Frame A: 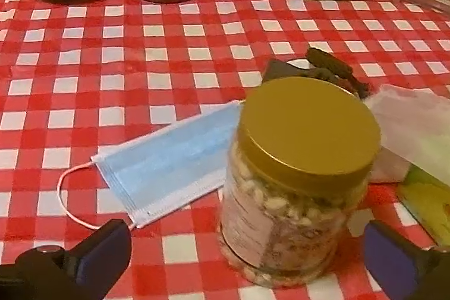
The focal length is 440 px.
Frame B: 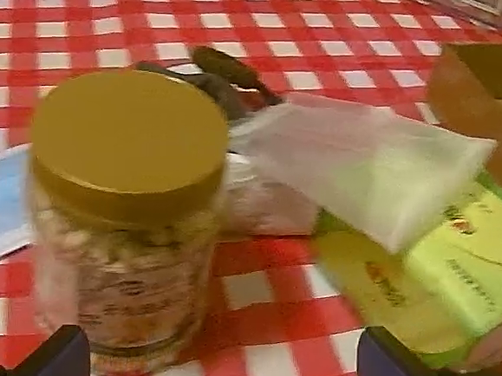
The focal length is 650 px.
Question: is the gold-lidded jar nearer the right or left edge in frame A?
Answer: Right

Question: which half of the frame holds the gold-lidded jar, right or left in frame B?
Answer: Left

